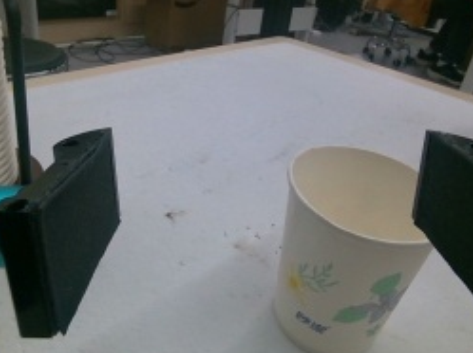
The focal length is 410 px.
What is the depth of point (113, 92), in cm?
43.4
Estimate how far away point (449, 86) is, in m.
2.933
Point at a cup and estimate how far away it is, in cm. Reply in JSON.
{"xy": [356, 249], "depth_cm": 15.4}
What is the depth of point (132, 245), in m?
0.242
